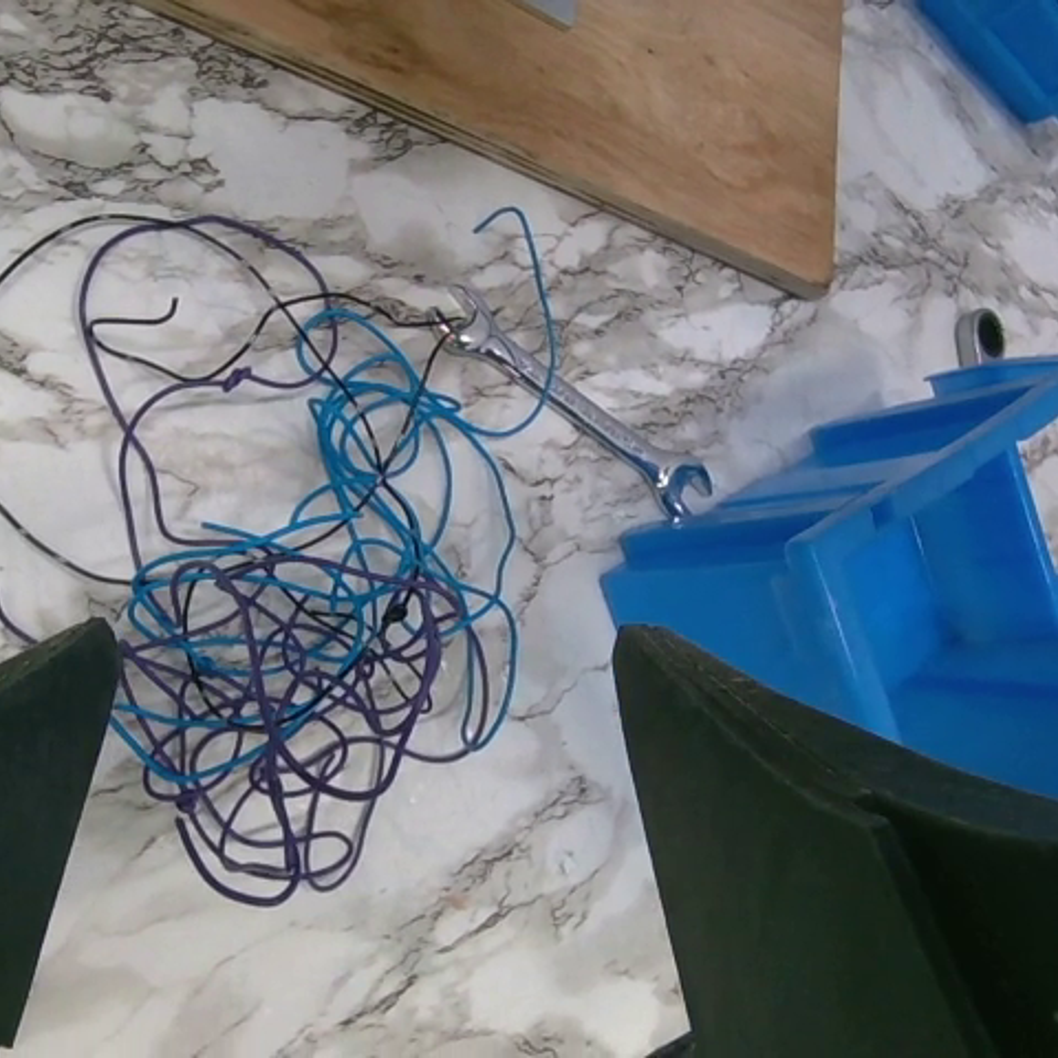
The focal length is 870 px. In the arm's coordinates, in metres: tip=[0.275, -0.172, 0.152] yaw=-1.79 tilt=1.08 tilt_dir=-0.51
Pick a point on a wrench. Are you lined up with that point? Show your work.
Wrench: at (673, 472)
Spot straight below the gripper: (182, 650)
Offset right in the picture ~ 0.205 m
Offset up in the picture ~ 0.076 m
Picture right, in the arm's axes = (cos(yaw), sin(yaw)) = (cos(-1.79), sin(-1.79)) = (-0.217, -0.976)
Picture up, in the arm's axes = (-sin(yaw), cos(yaw)) = (0.976, -0.217)
Move = offset right * picture right + offset up * picture up = 0.205 * (-0.217, -0.976) + 0.076 * (0.976, -0.217) = (0.030, -0.217) m
Target = tip + move = (0.275, -0.172) + (0.030, -0.217) = (0.305, -0.389) m
Length of the move = sqrt(0.030**2 + (-0.217)**2) = 0.219 m
Lined up (within 0.02 m)? 0.219 >= 0.02, so no
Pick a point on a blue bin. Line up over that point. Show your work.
Blue bin: at (878, 578)
Spot straight below the gripper: (182, 650)
Offset right in the picture ~ 0.346 m
Offset up in the picture ~ 0.037 m
Picture right, in the arm's axes = (cos(yaw), sin(yaw)) = (cos(-1.79), sin(-1.79)) = (-0.217, -0.976)
Picture up, in the arm's axes = (-sin(yaw), cos(yaw)) = (0.976, -0.217)
Move = offset right * picture right + offset up * picture up = 0.346 * (-0.217, -0.976) + 0.037 * (0.976, -0.217) = (-0.039, -0.346) m
Target = tip + move = (0.275, -0.172) + (-0.039, -0.346) = (0.236, -0.518) m
Length of the move = sqrt((-0.039)**2 + (-0.346)**2) = 0.348 m
Lined up to begin with (within 0.02 m)? 0.348 >= 0.02, so no
